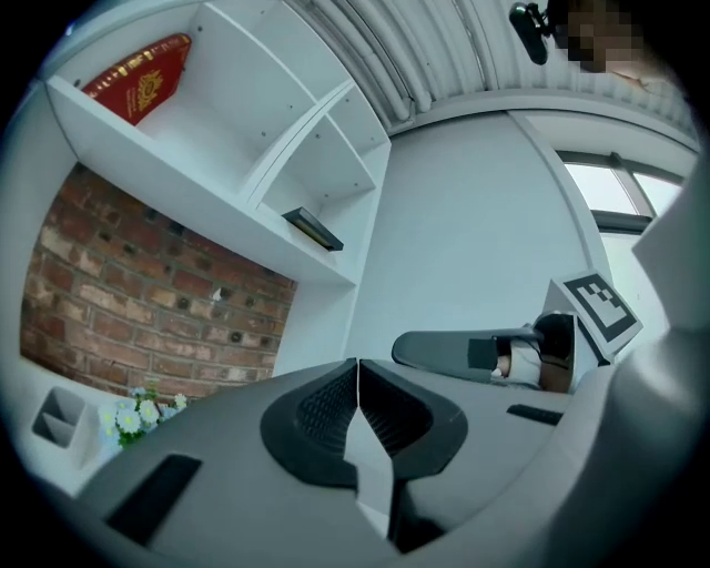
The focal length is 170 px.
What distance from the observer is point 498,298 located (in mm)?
503

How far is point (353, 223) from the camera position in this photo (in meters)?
0.484

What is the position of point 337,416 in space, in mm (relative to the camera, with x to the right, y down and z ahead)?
(-11, 77, 81)

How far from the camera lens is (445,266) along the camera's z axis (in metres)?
0.637

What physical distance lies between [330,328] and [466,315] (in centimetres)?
48.7

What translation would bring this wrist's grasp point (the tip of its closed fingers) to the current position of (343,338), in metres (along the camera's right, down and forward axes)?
(-0.038, 0.078, 0.272)

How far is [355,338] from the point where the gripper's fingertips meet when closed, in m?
0.663

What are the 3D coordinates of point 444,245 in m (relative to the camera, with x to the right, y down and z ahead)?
(0.381, -0.163, 0.669)

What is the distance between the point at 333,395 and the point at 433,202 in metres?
0.934

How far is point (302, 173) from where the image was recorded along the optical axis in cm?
48.4

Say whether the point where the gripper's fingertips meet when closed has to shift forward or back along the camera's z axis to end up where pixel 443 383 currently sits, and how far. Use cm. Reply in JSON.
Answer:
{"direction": "back", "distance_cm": 4.0}

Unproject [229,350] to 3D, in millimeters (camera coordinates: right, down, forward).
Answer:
(-391, 206, 423)

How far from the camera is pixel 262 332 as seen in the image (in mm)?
516

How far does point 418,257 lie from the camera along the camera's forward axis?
0.713 metres

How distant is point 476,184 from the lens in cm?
66.7

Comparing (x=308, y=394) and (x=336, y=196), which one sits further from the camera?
(x=336, y=196)

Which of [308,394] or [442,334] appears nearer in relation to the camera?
[308,394]

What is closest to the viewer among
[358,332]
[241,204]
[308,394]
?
[308,394]

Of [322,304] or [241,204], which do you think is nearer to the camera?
[241,204]

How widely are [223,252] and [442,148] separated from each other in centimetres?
134.8

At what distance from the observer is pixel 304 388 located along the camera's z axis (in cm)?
6.9

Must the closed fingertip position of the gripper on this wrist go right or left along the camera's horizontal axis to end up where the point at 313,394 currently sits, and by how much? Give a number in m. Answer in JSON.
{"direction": "left", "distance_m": 0.027}

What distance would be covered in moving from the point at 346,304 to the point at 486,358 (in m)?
0.342

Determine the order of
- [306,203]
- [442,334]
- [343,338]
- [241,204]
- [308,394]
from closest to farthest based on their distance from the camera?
[308,394] → [442,334] → [241,204] → [343,338] → [306,203]

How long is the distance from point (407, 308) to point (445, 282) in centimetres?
18.5

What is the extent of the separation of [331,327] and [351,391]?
326mm

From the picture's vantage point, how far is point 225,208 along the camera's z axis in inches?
7.57
